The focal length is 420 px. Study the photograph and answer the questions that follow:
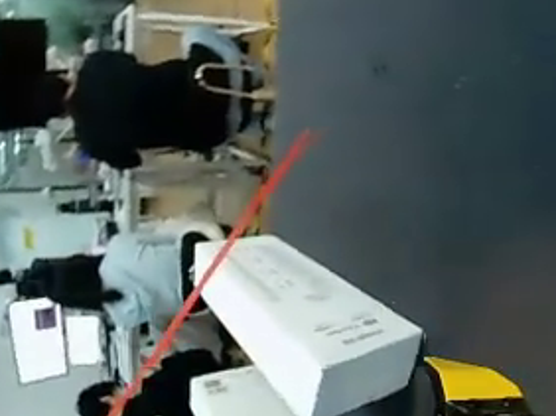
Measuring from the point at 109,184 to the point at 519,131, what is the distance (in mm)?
1933

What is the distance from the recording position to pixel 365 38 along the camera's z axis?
370mm

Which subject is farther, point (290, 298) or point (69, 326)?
point (69, 326)

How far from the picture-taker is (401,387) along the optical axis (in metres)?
0.35

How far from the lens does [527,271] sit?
24.7 centimetres

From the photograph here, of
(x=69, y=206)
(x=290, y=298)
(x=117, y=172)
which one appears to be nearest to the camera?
(x=290, y=298)

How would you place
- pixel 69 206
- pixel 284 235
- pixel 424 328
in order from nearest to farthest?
1. pixel 424 328
2. pixel 284 235
3. pixel 69 206

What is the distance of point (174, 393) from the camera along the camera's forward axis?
1605mm

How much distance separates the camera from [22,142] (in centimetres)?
496.1

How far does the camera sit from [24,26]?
1681mm

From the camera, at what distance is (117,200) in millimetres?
1973

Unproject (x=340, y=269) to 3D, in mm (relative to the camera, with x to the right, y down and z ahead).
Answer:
(67, 64, 437)

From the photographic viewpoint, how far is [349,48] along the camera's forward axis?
391mm

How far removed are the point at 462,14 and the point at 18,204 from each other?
603.7 centimetres

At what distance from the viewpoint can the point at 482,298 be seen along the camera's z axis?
28.2 cm

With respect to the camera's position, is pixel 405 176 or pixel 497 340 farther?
pixel 405 176

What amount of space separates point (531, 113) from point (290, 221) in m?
0.33

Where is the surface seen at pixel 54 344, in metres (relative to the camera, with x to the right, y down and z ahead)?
(-1.392, 0.908, 2.295)

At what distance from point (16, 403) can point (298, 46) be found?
367.5 cm

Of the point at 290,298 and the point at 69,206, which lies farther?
the point at 69,206

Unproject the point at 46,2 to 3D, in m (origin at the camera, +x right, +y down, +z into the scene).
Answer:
(-3.074, -2.869, 4.580)

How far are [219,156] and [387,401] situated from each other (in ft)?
7.42

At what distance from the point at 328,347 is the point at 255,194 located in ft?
6.61
